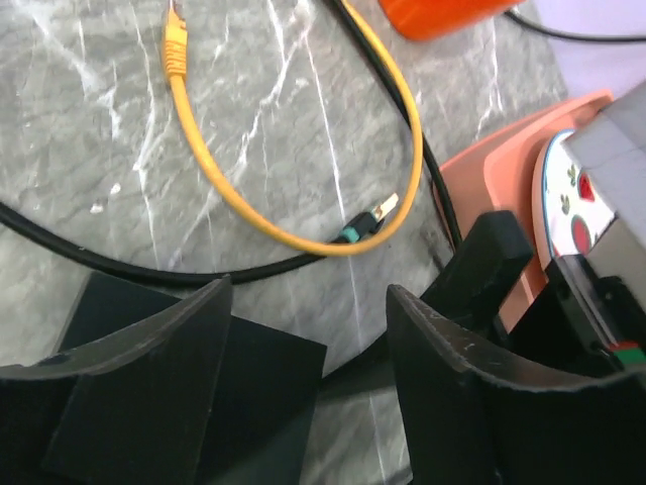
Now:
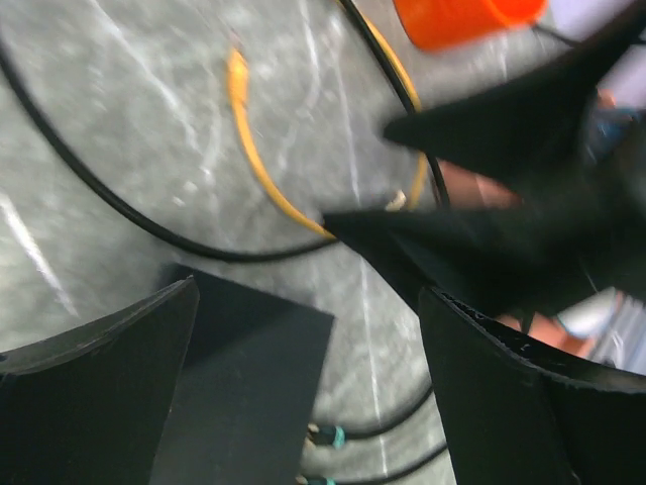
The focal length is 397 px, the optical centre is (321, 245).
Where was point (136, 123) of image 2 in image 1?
[33, 104]
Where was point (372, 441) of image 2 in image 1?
out of view
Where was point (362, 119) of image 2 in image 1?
[342, 111]
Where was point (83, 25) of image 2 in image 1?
out of view
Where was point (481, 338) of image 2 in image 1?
on the gripper
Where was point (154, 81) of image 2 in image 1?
[61, 51]
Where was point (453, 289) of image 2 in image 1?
moved
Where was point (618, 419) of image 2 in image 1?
on the gripper
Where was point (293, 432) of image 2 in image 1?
out of view
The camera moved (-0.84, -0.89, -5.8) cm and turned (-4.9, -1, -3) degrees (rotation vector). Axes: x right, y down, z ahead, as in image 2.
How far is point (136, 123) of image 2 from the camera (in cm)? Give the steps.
Same point in image 1: (33, 104)
Lens distortion: small
Without the rotation = (33, 104) rotated by (4.9, 1, 3) degrees = (42, 51)
Disparity in x = 42 - 136 = -94 px
Pixels from centre = 42 - 321 = -279 px
Depth = (focal length * move right - pixels from centre * move ahead) / disparity = (397 * (-0.84) - (-279) * (-5.8)) / (-94) = (-333.48 - 1618.2) / (-94) = -1951.68 / (-94) = 20.8 cm
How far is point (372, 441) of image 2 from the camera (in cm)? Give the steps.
Same point in image 1: out of view, so can't triangulate
Depth ~ 27.7 cm
